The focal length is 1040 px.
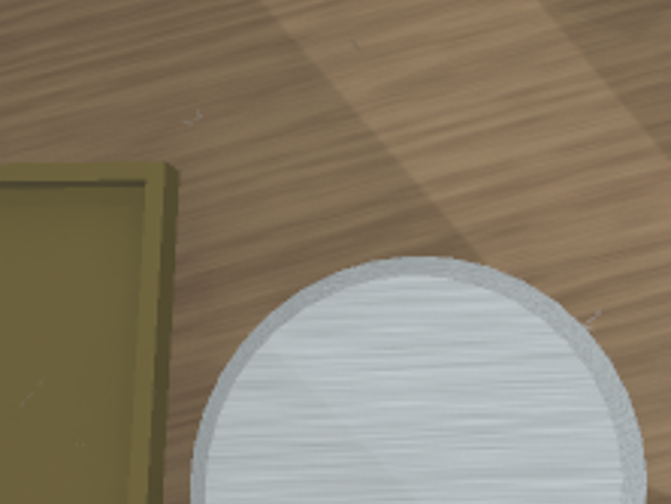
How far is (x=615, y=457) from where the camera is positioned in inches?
6.11

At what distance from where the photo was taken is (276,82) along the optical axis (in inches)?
11.83

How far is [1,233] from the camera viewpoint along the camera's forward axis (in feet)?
1.007

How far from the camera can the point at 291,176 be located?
0.294 m

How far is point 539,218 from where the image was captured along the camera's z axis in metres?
0.276

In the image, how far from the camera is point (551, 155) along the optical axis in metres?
0.278

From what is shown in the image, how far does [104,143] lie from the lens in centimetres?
30.9

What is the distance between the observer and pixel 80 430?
0.291m
